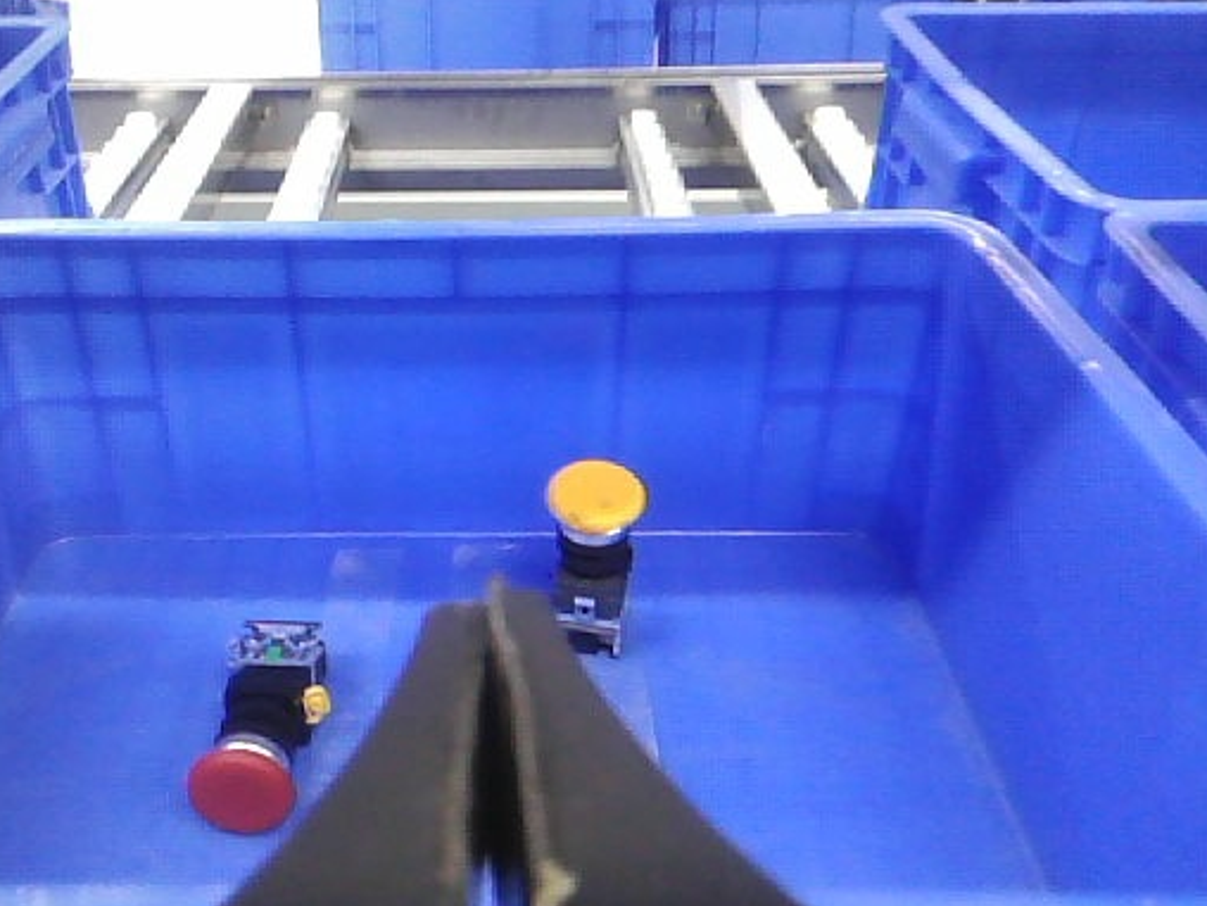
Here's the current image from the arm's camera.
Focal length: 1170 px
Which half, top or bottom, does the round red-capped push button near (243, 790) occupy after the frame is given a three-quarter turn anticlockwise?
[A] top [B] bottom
A

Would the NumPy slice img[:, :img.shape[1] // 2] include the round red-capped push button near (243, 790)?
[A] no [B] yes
B

